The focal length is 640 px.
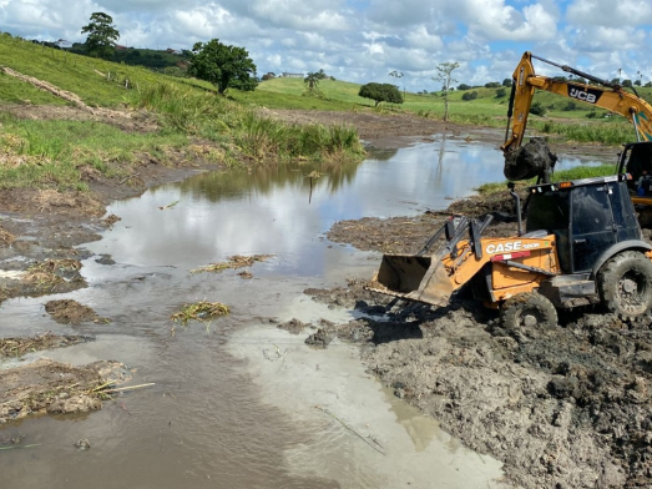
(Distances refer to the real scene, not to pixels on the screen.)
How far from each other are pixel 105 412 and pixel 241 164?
21373 mm

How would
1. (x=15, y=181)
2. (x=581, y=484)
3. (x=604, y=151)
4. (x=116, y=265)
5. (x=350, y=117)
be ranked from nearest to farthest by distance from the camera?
(x=581, y=484), (x=116, y=265), (x=15, y=181), (x=604, y=151), (x=350, y=117)

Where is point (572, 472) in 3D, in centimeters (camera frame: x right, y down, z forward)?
(231, 213, 590)

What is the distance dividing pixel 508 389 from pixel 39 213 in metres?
11.8

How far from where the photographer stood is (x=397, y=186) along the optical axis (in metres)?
24.0

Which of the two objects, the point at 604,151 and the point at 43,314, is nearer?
the point at 43,314

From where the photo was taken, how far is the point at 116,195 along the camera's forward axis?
19149 mm

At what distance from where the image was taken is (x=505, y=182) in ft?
78.1

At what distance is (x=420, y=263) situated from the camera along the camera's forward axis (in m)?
8.53

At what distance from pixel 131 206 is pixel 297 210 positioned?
462 cm

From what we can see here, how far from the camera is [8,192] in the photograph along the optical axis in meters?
15.6

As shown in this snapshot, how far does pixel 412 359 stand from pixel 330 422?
64.6 inches

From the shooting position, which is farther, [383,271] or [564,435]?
[383,271]

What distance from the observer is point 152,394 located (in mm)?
7565

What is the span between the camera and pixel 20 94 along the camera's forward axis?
28.8m

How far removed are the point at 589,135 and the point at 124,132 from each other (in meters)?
40.5

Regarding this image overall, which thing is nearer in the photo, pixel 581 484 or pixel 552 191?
pixel 581 484

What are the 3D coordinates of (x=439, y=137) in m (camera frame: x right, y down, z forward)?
(9.50, -8.91, 53.23)

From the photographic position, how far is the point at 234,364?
8451 millimetres

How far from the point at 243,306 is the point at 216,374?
8.00 ft

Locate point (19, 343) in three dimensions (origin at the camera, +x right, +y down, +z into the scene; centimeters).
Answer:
(-399, 129, 854)

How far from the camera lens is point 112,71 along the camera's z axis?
145 feet

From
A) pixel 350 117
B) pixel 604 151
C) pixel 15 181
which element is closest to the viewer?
pixel 15 181
